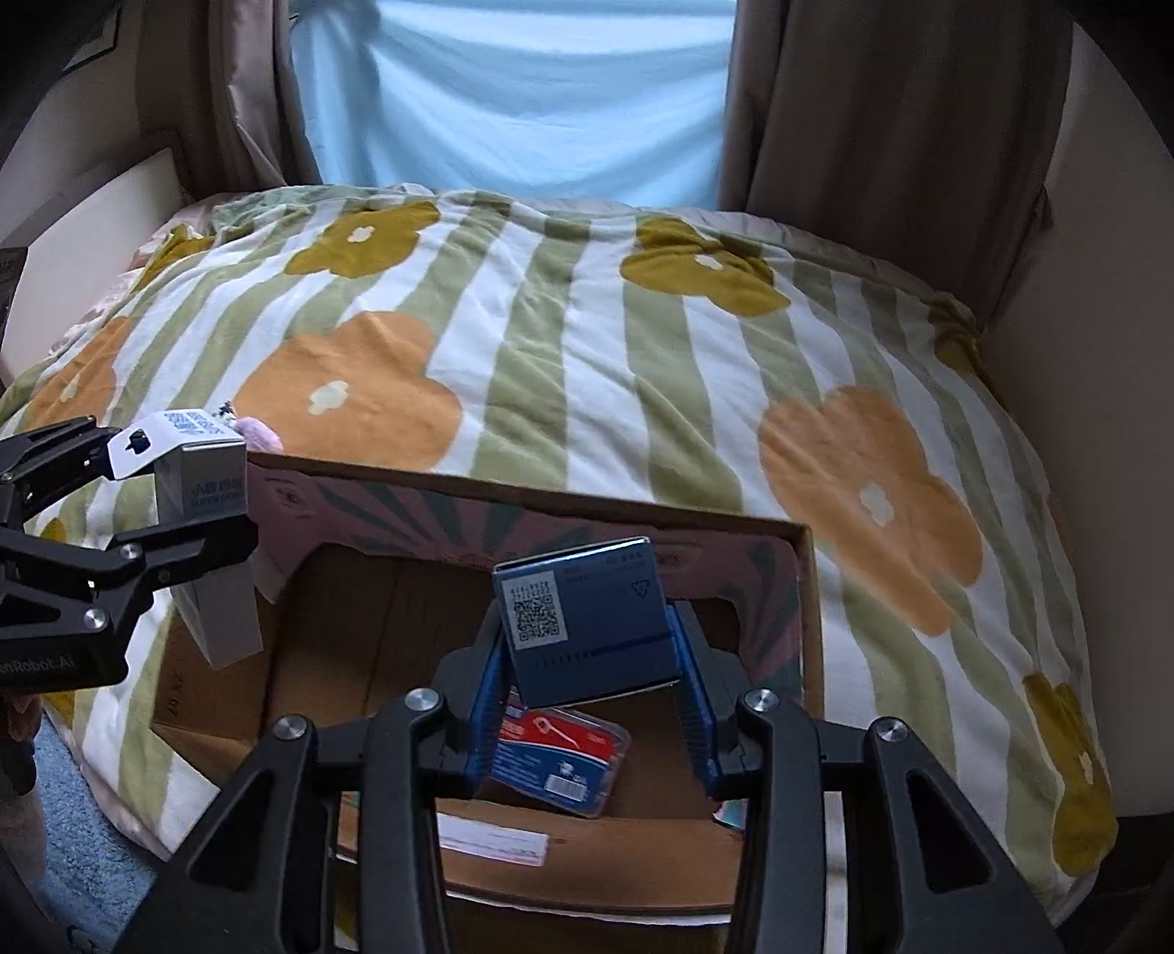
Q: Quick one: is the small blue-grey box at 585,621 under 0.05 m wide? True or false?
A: true
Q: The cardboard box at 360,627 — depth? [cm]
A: 25.6 cm
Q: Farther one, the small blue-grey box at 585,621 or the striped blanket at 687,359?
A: the striped blanket
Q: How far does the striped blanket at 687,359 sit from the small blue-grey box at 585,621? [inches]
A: 15.8 in
